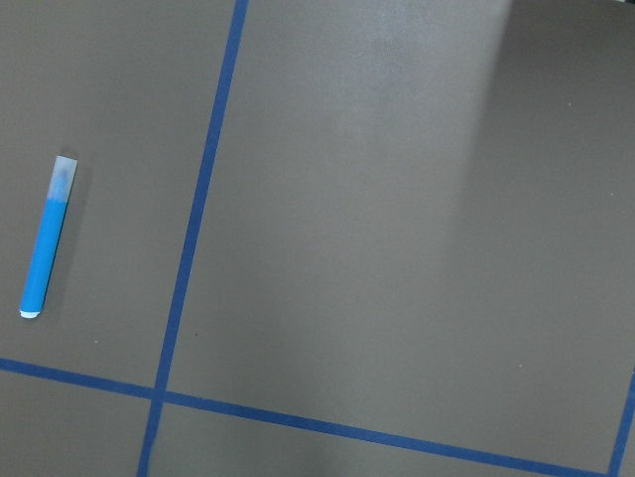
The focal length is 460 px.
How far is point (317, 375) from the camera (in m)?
0.39
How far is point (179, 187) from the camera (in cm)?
37.7
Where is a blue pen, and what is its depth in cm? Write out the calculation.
Position in the image: (64, 166)
Edge pixels: (28, 317), (66, 158)
Apparent span = sqrt((66 - 28)^2 + (317 - 158)^2) = 163 px
Real span ≈ 13.2 cm
Distance from the camera = focal length * real span / apparent span = 460 * 13.2 / 163 = 37.3 cm
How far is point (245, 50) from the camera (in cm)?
37.4
